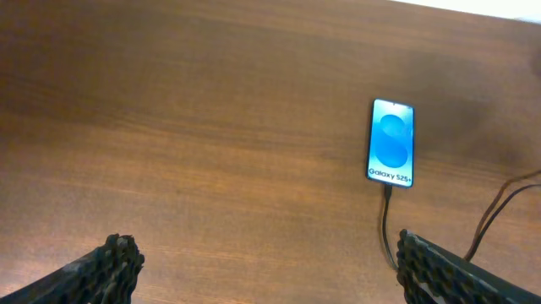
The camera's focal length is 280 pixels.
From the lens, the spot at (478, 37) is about 59.4 cm away.
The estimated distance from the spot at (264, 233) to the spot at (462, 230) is 30.8 cm.
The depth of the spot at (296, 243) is 39.2 cm.
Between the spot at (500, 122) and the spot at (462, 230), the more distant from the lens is the spot at (500, 122).
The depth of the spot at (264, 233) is 39.4 cm.
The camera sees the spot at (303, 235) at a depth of 39.8 cm.
